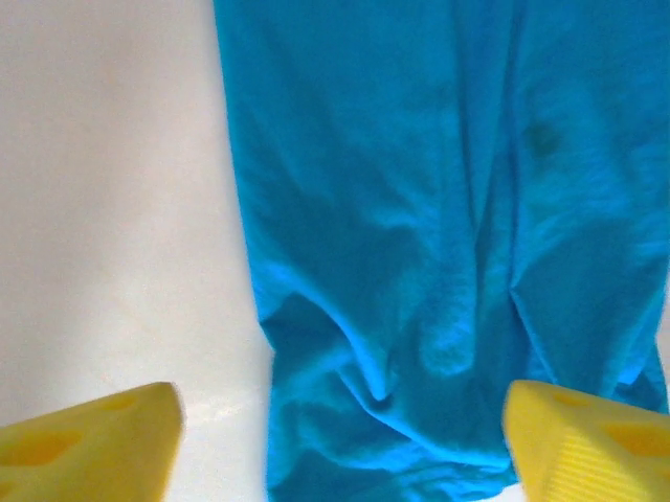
- what is distance of the spot at pixel column 28, row 109 to the camera
Measure in centimeters. Leave out the unit.
= 14.4
- How far away from the viewer does the spot at pixel column 647, row 294 sit? Measure in centimeters. Leave out the unit.
= 21.8
- Estimate the distance between the camera and the spot at pixel column 492, row 418. Measure in centimeters. Leave out the unit.
= 19.7
- Find the distance between the spot at pixel column 479, row 475 and the camera. Measure in centimeters. Leave out the unit.
= 19.8
- depth from camera for the spot at pixel column 485, row 333
Measure in centimeters. Leave out the unit.
= 20.1
